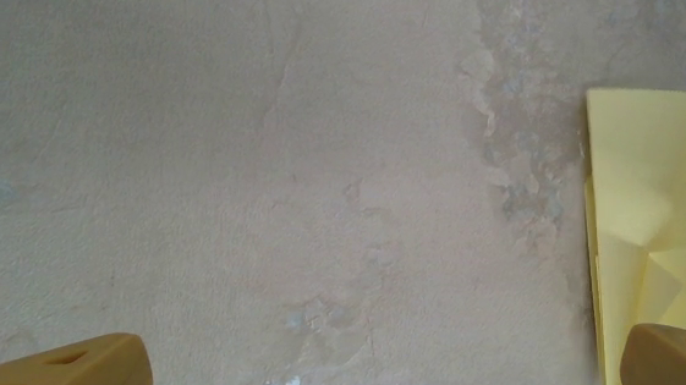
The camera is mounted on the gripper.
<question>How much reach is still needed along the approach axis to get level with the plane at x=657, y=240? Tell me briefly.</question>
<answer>Approx. 7.1 inches.</answer>
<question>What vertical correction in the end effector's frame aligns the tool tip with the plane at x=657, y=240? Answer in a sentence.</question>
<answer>The gripper should go 3.7 inches down.</answer>
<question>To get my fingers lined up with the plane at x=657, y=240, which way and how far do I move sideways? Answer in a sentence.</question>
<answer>I'd say 6.8 inches right.</answer>
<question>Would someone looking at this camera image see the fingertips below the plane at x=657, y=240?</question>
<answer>Yes.</answer>
